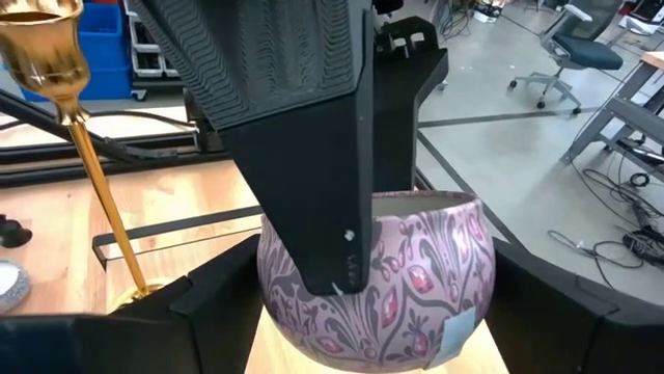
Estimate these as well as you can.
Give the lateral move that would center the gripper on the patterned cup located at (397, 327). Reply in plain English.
The lateral move that lines the hand up with the patterned cup located at (397, 327) is 0.3 cm right.
